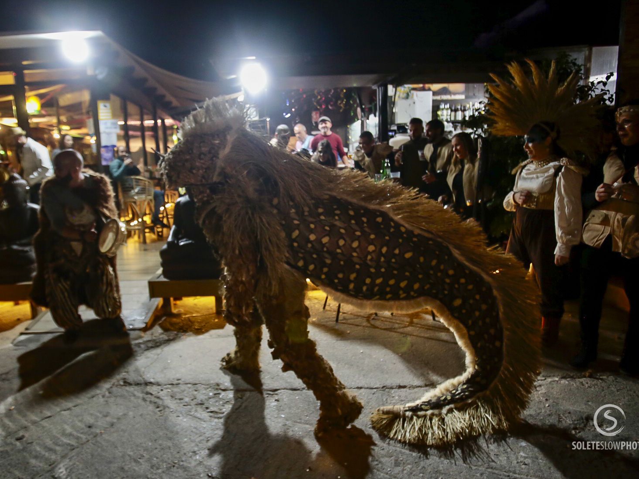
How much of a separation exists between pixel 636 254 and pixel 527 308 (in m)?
1.00

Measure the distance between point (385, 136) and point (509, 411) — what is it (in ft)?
19.4

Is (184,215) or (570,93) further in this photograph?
(184,215)

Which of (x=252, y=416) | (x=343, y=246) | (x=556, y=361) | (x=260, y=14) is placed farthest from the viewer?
(x=260, y=14)

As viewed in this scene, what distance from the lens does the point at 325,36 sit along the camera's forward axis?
8.62 m

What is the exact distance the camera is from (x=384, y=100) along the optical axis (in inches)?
289

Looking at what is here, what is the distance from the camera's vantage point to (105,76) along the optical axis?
8014 millimetres

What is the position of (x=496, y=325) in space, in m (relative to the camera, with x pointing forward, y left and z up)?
(2.06, -0.88, -0.43)

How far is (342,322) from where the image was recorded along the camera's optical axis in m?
3.87

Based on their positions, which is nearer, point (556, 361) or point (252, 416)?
point (252, 416)

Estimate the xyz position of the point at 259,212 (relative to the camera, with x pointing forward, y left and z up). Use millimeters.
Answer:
(2026, 294, 133)

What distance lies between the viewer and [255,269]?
2.07m

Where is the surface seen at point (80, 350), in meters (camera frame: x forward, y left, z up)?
(3.31, 1.92, -0.89)

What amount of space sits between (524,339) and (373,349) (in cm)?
137

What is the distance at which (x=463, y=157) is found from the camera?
14.8ft

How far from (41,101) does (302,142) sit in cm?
550

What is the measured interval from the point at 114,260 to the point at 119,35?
10757mm

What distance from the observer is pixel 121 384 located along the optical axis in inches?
110

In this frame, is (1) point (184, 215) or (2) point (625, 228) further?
(1) point (184, 215)

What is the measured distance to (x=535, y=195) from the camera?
9.71ft

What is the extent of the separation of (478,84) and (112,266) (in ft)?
22.3

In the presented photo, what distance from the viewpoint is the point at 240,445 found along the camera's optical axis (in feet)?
7.08

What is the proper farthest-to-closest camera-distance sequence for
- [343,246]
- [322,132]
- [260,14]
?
[260,14] → [322,132] → [343,246]
